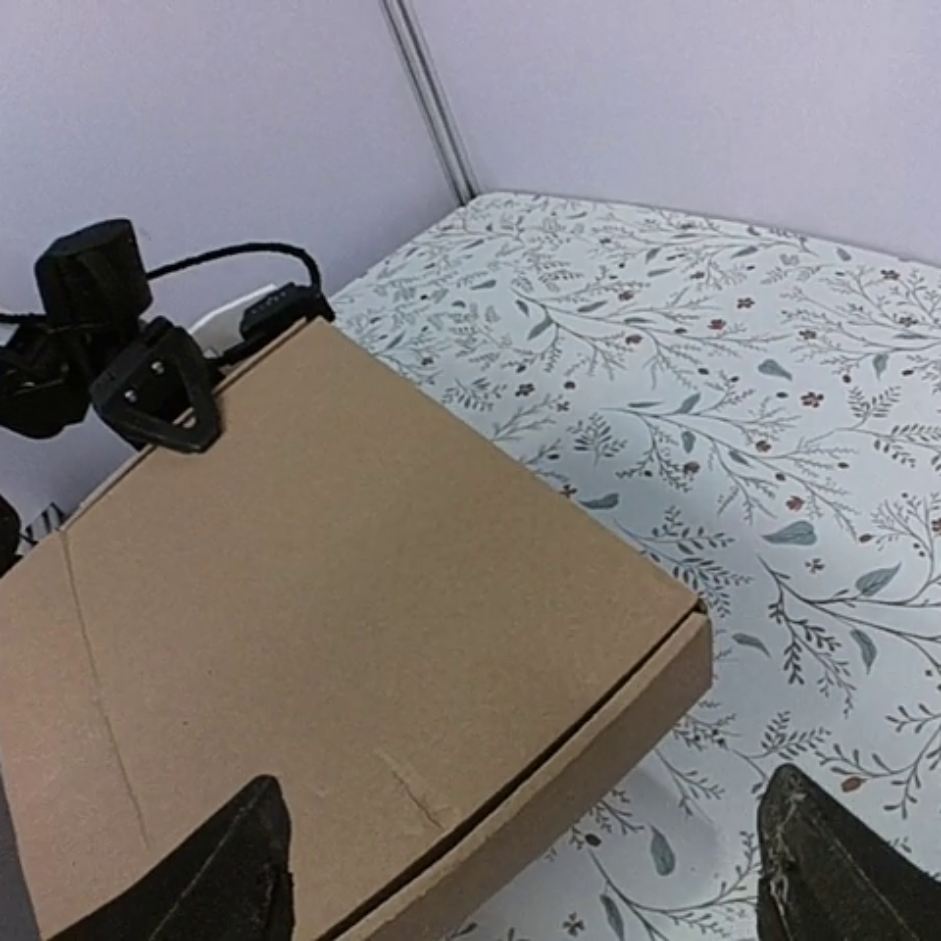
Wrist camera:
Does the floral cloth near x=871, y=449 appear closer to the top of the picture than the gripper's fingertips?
Yes.
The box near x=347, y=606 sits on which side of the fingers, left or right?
The answer is left.
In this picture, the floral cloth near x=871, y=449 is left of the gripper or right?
I'd say right.
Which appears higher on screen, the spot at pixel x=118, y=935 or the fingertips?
The fingertips are higher in the photo.
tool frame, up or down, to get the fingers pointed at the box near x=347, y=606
The gripper should go down.
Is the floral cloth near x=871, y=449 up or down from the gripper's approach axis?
It's down.
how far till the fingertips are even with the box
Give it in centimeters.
11.7 centimetres in the pointing direction.
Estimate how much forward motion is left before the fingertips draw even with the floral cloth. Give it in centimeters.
The floral cloth: 31.3 centimetres.
